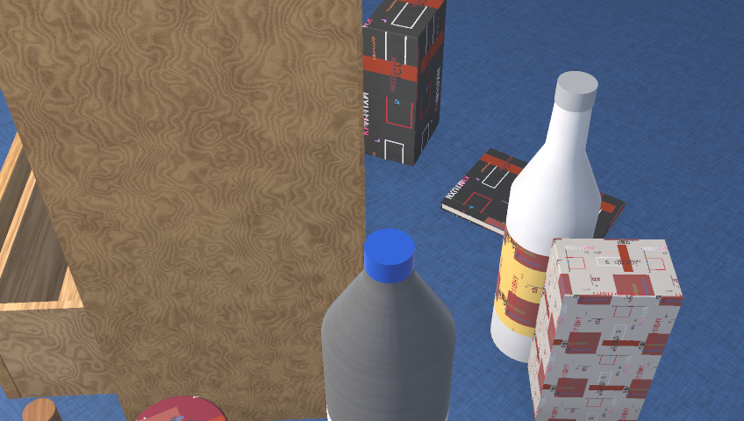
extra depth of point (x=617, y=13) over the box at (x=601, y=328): 24.1 in
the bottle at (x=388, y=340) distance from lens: 19.9 in
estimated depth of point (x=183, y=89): 20.1 in
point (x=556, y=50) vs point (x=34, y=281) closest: point (x=34, y=281)
